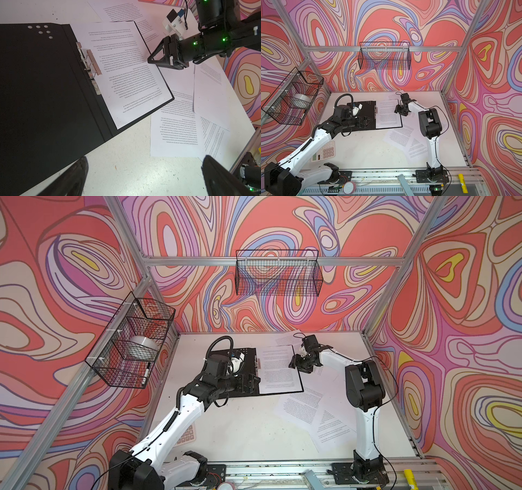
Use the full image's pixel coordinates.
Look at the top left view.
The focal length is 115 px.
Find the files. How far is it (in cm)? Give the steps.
Pixel: (130, 73)
Edge pixels: (102, 22), (145, 113)
Span in pixels = sqrt((145 - 102)^2 + (113 - 22)^2) = 101 px
True span: about 30.0 cm
Distance = focal length * true span / span in pixels = 115 * 30.0 / 101 = 34.2 cm
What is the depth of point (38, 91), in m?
0.235
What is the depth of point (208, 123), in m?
0.433
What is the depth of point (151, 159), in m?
0.298
